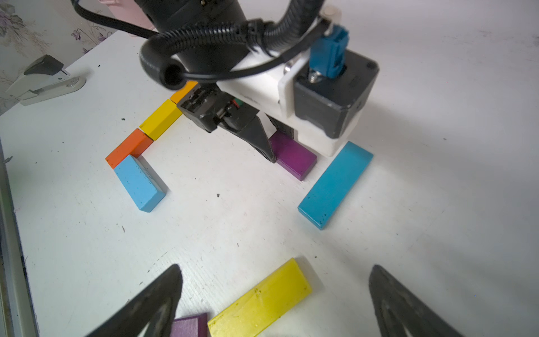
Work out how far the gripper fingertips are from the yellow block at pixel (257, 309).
8.9 centimeters

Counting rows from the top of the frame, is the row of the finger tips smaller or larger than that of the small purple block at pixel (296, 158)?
larger

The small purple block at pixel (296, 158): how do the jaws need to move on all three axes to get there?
2.8 centimeters right; 0.2 centimeters up; 13.1 centimeters forward

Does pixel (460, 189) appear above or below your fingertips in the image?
above

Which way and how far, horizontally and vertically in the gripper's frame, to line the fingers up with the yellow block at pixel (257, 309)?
1.2 centimeters left; 8.3 centimeters down

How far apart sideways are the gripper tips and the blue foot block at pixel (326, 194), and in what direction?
5.4 centimeters right

